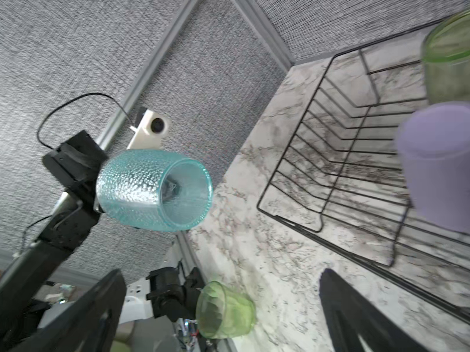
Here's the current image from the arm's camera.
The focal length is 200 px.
please estimate depth for the lilac cup at <448, 141>
Answer:
Approximately 16.8 cm.
How far away from the viewer does the textured light blue cup at <155, 187> sit?
Answer:
Approximately 14.3 cm.
How long is the textured light blue cup at <155, 187> please?
Answer:
Approximately 10.9 cm.
Taking depth into account, what's the distance between the lilac cup at <448, 141> and the textured light blue cup at <155, 187>?
Answer:
Approximately 24.6 cm.
